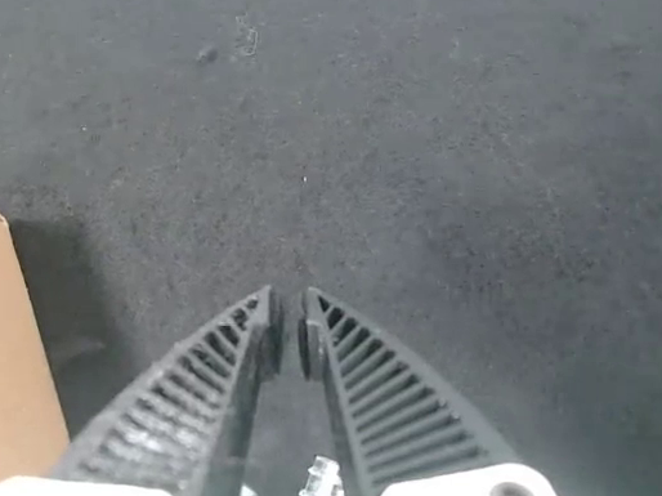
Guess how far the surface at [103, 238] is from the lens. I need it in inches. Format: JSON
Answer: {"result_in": 9.4}
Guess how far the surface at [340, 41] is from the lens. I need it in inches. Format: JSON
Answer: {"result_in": 9.8}
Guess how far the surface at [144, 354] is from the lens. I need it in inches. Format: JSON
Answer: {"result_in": 8.7}
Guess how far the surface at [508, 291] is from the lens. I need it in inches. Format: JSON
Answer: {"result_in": 8.0}
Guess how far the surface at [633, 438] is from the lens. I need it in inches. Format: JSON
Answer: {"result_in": 7.3}
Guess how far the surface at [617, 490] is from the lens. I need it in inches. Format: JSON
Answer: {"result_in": 7.2}
